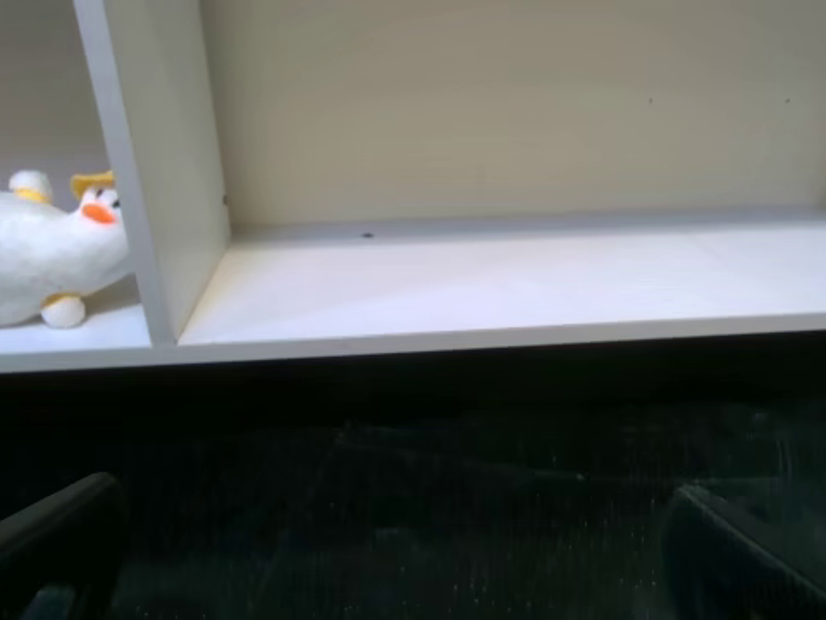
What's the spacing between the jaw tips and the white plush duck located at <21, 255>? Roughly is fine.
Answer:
11 in
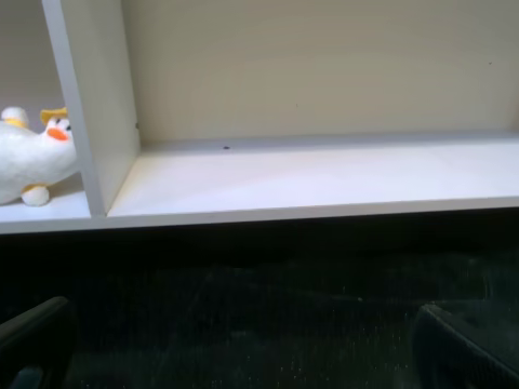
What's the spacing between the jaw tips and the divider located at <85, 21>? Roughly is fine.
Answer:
11 in
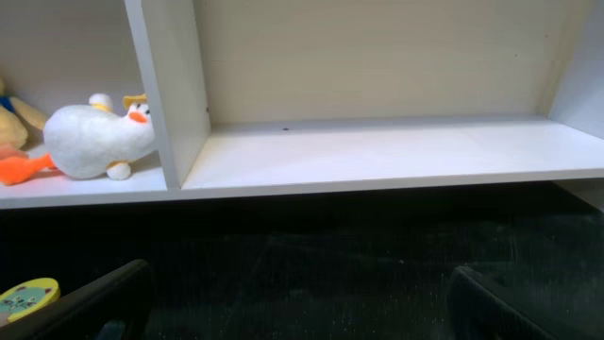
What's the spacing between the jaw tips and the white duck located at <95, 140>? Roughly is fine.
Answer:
11 in
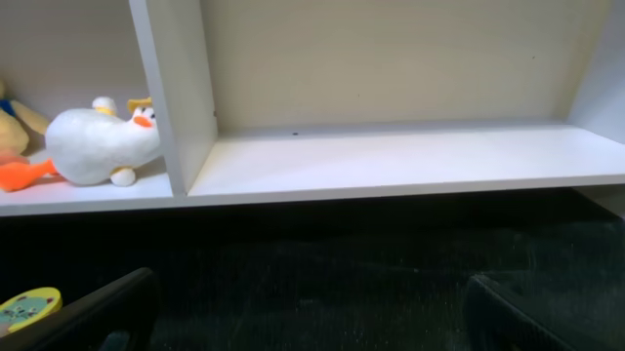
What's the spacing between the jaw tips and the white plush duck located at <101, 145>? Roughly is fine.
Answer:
11 in
